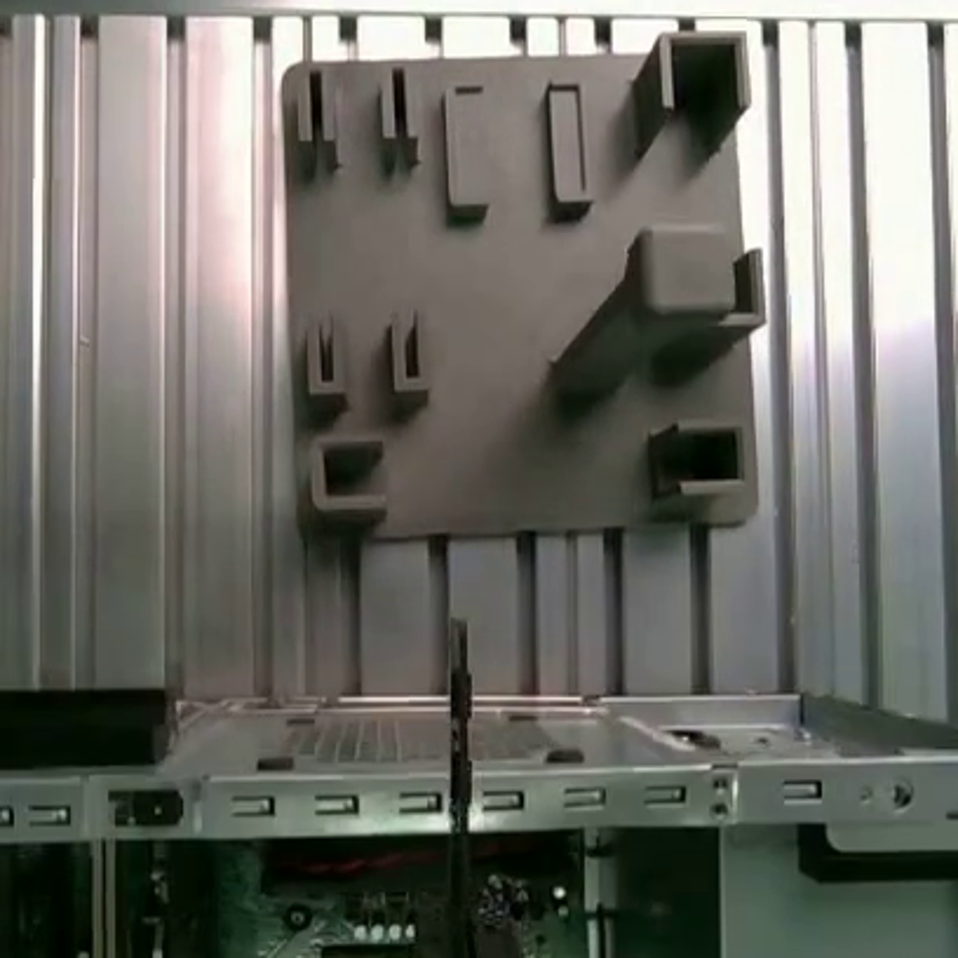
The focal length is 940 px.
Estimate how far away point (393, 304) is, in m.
0.416
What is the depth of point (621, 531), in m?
0.424
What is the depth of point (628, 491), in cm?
41.7
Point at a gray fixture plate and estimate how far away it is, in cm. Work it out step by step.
Position in the image: (489, 459)
Opposite edges: (511, 60), (527, 529)
Apparent span = √((527 - 511)² + (529 - 60)²) = 469 px
Actual span ≈ 21.4 cm
Depth = focal length · actual span / apparent span = 940 · 21.4 / 469 = 42.9 cm
